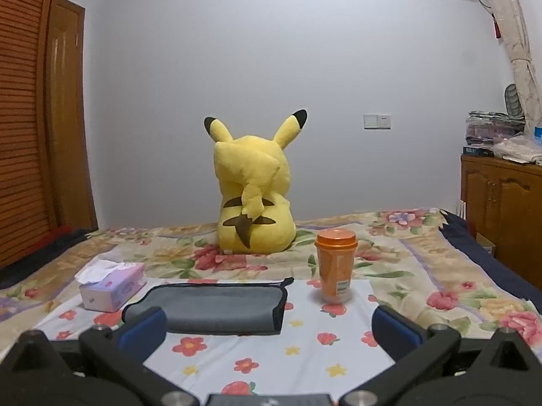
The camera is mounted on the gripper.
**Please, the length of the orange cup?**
14.4 cm

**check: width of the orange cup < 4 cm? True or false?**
false

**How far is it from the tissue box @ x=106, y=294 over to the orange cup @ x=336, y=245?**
46.7 cm

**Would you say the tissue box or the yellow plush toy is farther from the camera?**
the yellow plush toy

